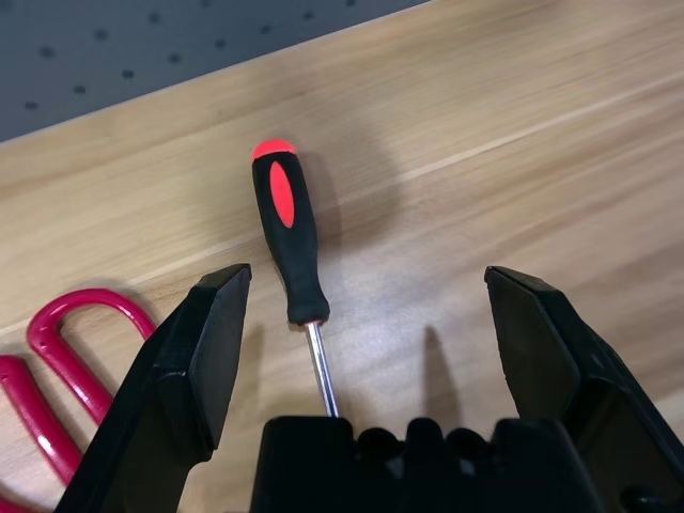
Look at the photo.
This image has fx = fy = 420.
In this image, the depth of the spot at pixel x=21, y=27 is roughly 16.8 centimetres.
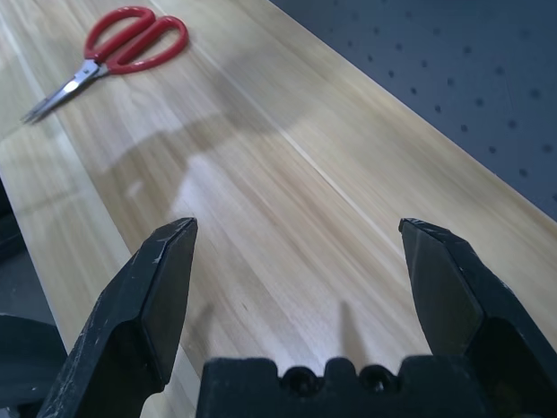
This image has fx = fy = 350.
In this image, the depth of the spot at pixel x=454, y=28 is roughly 22.0 centimetres.
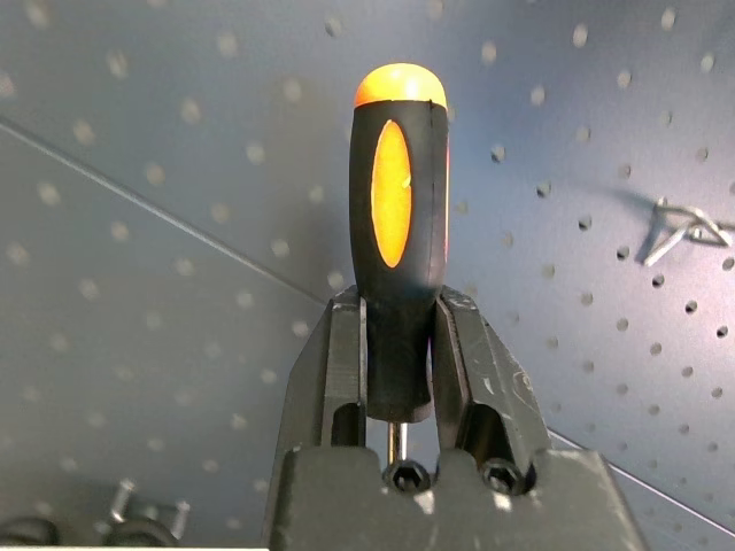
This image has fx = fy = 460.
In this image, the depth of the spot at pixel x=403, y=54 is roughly 15.5 centimetres.
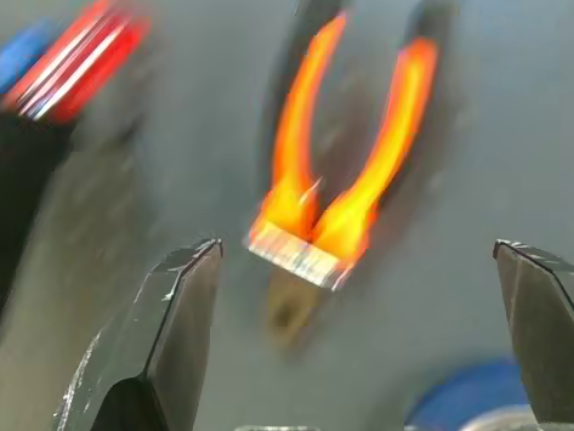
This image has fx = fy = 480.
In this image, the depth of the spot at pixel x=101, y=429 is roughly 7.3 centimetres.
